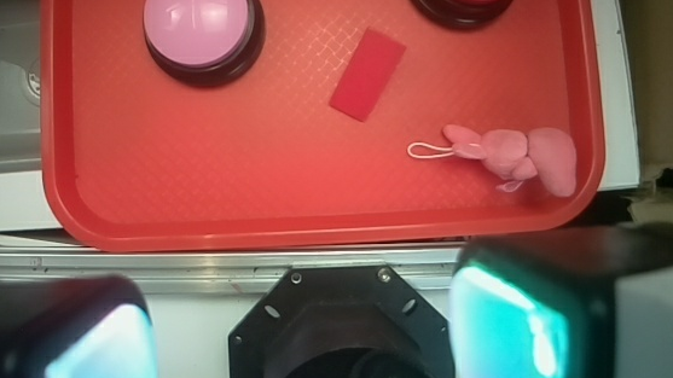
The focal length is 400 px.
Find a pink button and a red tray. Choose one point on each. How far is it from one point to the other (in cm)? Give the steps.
Pink button: pixel (198, 16), depth ~ 26.5 cm
Red tray: pixel (97, 214), depth ~ 29.0 cm
Offset across the image ~ 16.0 cm
Depth offset = 29.0 - 26.5 = 2.5 cm
Total distance = sqrt(offset across the image**2 + depth offset**2) = sqrt(16.0**2 + 2.5**2) = 16.2 cm
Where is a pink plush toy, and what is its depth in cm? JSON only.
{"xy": [514, 156], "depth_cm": 26.5}
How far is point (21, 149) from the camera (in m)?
0.292
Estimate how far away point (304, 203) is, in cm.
29.3
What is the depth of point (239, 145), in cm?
29.4
